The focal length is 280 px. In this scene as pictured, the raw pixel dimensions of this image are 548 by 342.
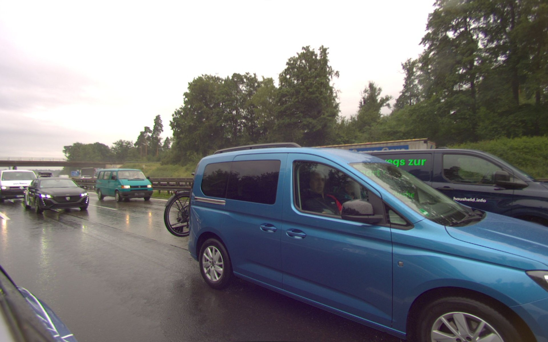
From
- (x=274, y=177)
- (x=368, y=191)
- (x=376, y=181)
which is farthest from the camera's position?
(x=274, y=177)

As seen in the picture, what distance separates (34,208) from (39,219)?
78.9 inches

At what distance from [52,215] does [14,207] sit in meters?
7.96

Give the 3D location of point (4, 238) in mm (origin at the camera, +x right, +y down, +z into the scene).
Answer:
(-6416, 1620, 6884)

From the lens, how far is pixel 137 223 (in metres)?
16.5

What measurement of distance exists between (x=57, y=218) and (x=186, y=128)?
66.7m

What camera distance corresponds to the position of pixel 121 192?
16002 millimetres

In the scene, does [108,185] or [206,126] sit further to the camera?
[206,126]

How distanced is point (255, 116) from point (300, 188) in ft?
190

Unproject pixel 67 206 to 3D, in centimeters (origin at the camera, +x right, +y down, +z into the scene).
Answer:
(-838, 147, 1181)

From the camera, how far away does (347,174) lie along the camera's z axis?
2.62m

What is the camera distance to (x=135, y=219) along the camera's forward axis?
53.9 ft

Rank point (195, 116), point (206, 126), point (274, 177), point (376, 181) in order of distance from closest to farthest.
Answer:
point (376, 181), point (274, 177), point (206, 126), point (195, 116)

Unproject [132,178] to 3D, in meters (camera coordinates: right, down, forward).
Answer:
(-8.62, 0.54, 17.85)

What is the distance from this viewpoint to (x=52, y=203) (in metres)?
11.5

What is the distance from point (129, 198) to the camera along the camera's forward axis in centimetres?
1644

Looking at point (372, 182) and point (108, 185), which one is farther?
point (108, 185)

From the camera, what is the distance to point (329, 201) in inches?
150

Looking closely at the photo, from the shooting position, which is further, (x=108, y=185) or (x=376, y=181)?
(x=108, y=185)

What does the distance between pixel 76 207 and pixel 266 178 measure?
1254cm

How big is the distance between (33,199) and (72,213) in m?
1.68

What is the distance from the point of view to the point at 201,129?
2758 inches

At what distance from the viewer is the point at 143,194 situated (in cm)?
1689
